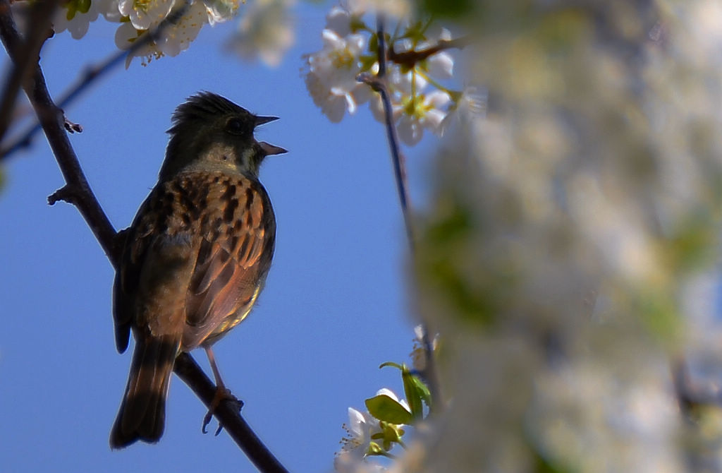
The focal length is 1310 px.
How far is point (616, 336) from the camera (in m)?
0.238
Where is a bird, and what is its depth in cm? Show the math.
Position in the image: (190, 254)
Opposite edges: (132, 442), (234, 104)
Size in pixels = sqrt((234 - 132)**2 + (442 - 104)**2) = 353 px
True size ~ 14.5 cm
Depth = focal length * true size / size in pixels = 1310 * 14.5 / 353 = 53.8 cm
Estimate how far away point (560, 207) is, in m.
0.238
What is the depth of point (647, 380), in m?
0.238
